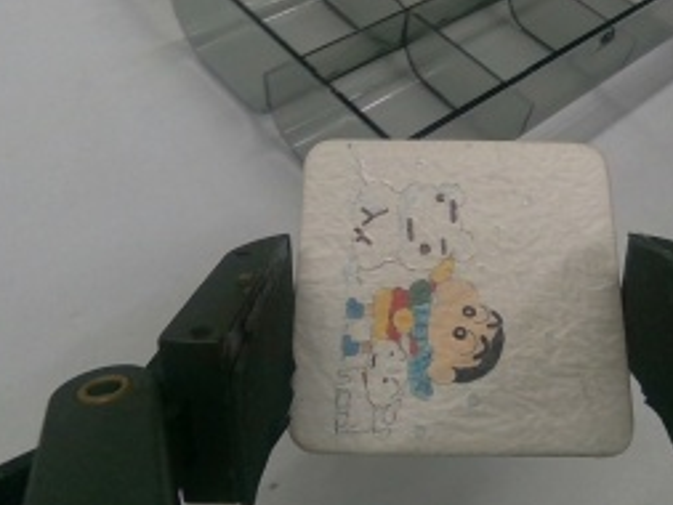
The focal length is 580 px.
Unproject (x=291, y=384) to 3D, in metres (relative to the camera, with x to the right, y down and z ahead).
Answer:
(-0.007, 0.020, 0.088)

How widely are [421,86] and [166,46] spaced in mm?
100

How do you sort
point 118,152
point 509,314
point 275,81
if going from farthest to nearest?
point 118,152 > point 275,81 > point 509,314

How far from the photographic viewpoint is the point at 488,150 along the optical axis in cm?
9.6

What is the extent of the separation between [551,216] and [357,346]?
3.8cm

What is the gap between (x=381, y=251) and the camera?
9.1 centimetres

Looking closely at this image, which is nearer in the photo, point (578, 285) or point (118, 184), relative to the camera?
point (578, 285)

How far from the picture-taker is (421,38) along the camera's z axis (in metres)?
0.219

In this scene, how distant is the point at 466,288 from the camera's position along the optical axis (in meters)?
0.088

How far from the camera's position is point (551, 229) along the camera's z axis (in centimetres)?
9.0

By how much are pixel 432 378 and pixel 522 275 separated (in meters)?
0.021

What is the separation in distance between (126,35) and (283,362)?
0.196 meters

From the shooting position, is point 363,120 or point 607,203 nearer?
point 607,203

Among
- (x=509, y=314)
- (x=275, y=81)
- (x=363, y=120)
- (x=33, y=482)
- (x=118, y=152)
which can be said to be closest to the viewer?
(x=33, y=482)

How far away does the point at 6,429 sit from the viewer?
0.152 meters

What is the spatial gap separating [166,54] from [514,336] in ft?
0.632

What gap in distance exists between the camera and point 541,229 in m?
0.090

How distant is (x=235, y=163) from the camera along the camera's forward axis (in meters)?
0.201

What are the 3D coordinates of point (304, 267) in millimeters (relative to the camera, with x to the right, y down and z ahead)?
(-5, 2, 93)

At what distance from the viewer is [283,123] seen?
0.658 feet

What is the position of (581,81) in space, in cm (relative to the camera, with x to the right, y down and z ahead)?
(8.5, -6.0, 19.5)

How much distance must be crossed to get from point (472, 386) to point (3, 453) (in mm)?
124

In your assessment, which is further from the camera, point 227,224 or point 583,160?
point 227,224
